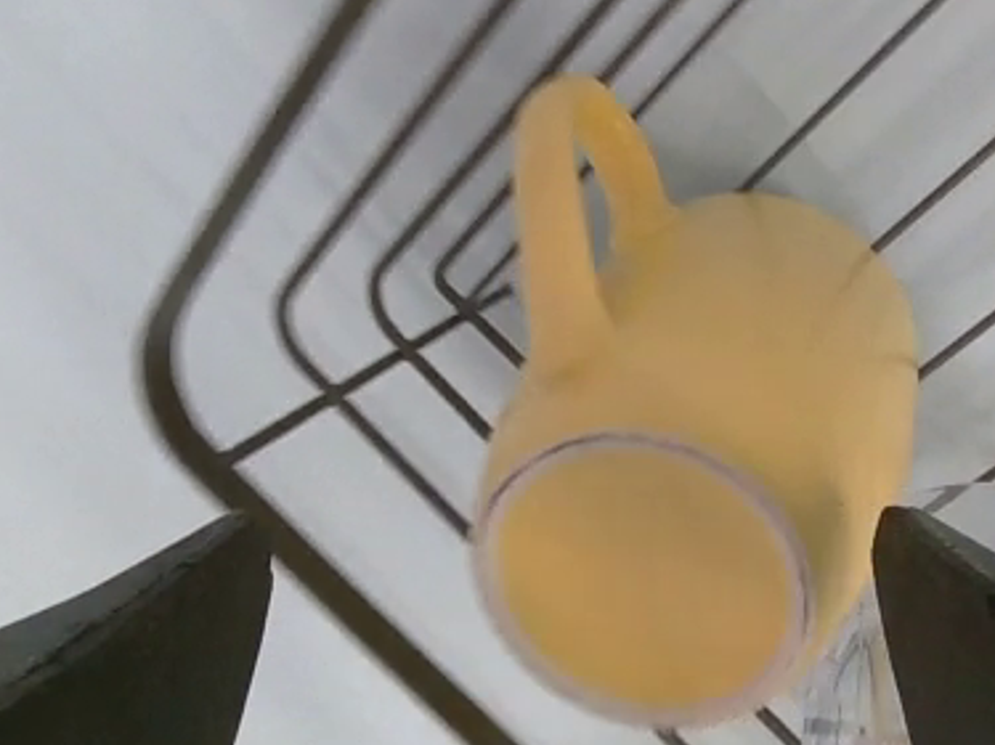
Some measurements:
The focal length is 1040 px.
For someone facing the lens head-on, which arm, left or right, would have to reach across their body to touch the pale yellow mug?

right

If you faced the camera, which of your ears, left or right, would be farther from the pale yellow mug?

right

